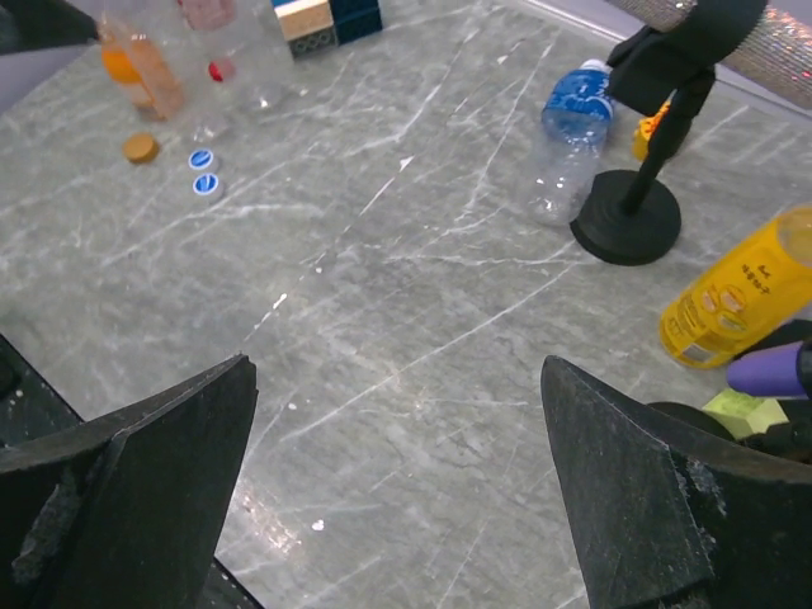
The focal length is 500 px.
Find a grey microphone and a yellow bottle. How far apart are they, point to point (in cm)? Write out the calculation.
Grey microphone: pixel (774, 57), depth ≈ 30.9 cm
Yellow bottle: pixel (759, 284), depth ≈ 32.5 cm
Offset across the image ≈ 14.2 cm
Depth offset = 32.5 - 30.9 = 1.6 cm
Straight-line distance = sqrt(offset across the image^2 + depth offset^2) = sqrt(14.2^2 + 1.6^2) = 14.3 cm
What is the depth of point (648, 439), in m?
0.08
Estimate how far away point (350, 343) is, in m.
0.48
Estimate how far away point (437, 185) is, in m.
0.55
